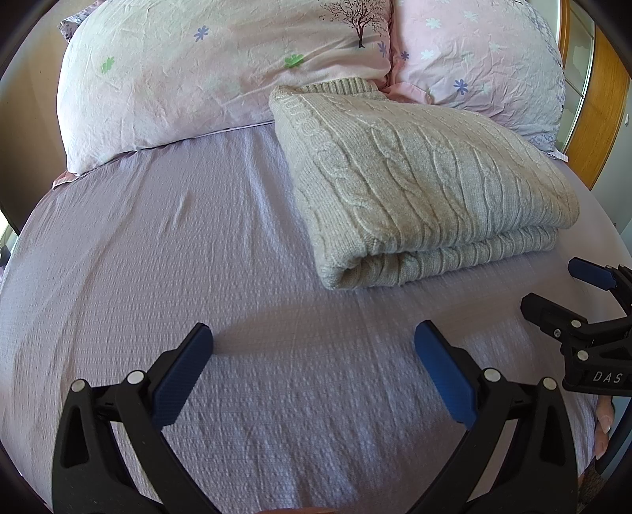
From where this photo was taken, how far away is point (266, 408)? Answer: 8.8 centimeters, roughly.
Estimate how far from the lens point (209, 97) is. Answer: The depth is 20.2 centimeters.
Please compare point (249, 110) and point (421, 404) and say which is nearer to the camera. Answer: Point (421, 404) is the nearer one.
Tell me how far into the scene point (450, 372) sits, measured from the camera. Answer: Roughly 7.1 centimeters.
